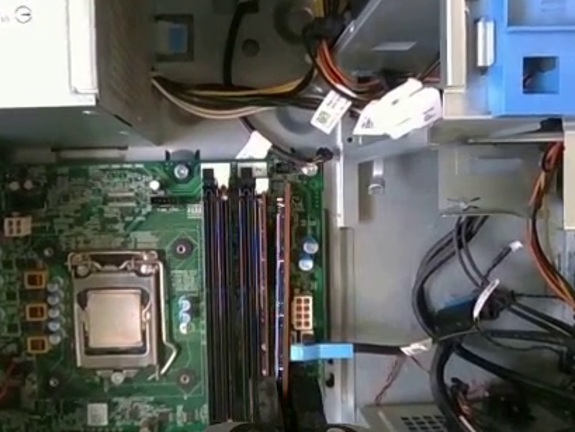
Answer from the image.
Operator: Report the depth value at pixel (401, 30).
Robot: 23.6 cm
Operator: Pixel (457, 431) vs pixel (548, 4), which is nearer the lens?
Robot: pixel (548, 4)
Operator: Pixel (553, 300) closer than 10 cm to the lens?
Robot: no
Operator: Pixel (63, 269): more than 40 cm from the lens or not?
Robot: no
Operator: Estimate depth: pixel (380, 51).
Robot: 26.8 cm
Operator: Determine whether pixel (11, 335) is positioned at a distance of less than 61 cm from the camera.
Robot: yes
